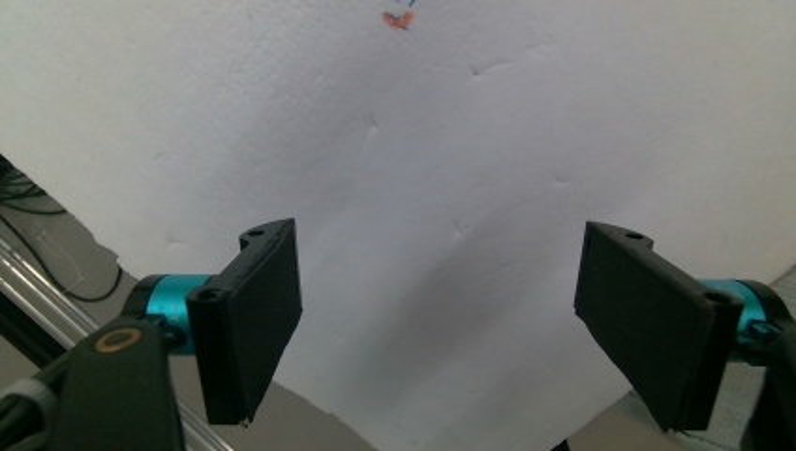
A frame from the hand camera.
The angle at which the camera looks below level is 76 deg.
